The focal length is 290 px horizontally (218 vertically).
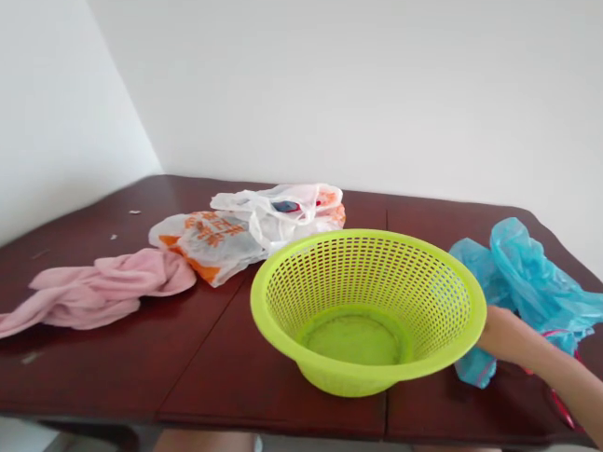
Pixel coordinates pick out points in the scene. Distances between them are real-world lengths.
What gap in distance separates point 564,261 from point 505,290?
0.847ft

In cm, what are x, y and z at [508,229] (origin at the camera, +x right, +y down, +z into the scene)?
(47.1, 1.0, 58.0)

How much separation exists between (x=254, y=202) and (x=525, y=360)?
0.568 m

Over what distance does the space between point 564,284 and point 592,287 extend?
195 mm

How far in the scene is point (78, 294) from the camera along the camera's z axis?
1.721 feet

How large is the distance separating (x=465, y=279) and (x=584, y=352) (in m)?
0.379

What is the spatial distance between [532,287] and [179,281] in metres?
0.680

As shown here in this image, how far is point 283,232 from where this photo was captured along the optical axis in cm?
60.5

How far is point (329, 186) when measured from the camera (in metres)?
0.648

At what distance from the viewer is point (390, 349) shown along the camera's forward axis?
45.5 centimetres

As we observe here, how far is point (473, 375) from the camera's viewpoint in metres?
0.355

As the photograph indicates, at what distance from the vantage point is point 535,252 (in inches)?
22.38

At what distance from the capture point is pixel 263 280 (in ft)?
1.091

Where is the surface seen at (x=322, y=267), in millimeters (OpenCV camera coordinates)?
(31, 81, 434)

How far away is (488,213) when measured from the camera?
947 mm

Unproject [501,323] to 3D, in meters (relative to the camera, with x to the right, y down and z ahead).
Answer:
(0.285, 0.190, 0.365)

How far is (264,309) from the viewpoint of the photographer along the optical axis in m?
0.295
